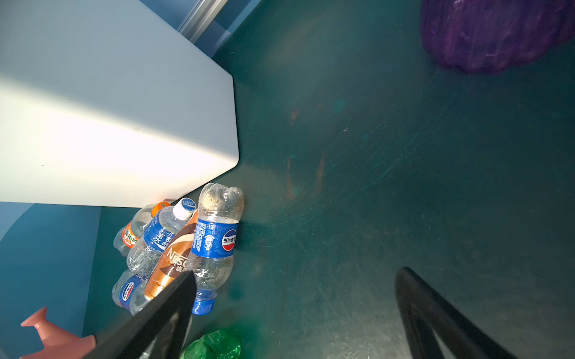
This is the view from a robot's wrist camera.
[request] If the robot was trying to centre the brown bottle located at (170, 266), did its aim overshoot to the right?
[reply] Yes
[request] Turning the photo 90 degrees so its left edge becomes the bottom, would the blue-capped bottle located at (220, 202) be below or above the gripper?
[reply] Below
